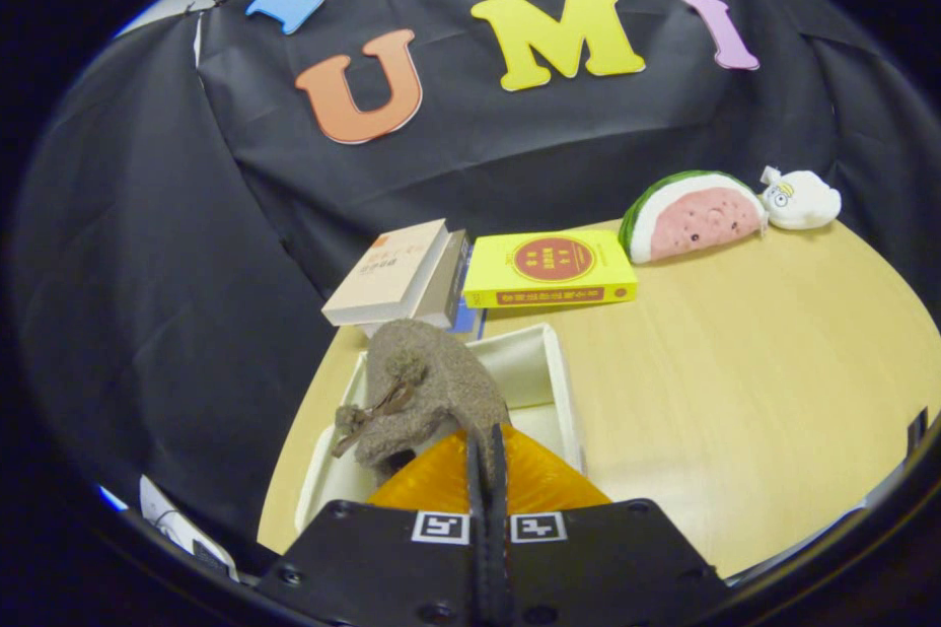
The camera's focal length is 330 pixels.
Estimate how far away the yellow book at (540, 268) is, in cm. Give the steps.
Real span ≈ 26.2 cm
Edges: (467, 273), (629, 264)
Span in the image = √((629 − 467)² + (273 − 264)²) = 162 px
Distance from the camera = focal length × real span ÷ span in the image = 330 × 26.2 ÷ 162 = 53.4 cm
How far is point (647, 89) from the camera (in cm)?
59.3
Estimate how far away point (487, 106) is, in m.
0.653
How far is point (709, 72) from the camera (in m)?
0.519
